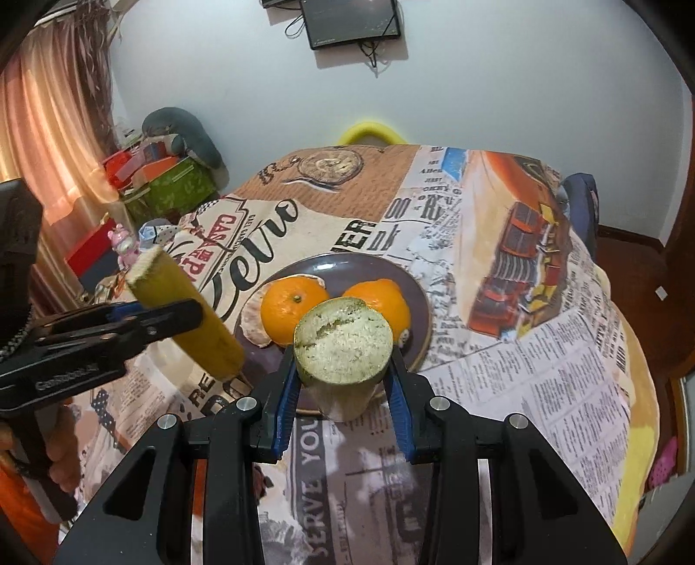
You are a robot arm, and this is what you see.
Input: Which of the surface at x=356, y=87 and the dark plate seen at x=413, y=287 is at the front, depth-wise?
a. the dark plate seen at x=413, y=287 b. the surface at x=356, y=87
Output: a. the dark plate seen at x=413, y=287
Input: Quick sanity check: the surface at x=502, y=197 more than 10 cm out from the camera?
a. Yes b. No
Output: a. Yes
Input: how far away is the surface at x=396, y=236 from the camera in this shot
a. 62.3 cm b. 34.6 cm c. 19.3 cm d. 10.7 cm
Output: b. 34.6 cm
